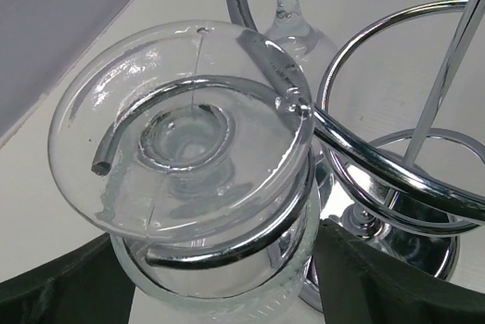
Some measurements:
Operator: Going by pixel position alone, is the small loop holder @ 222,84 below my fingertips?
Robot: no
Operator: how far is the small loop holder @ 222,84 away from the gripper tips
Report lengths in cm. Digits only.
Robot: 7.5
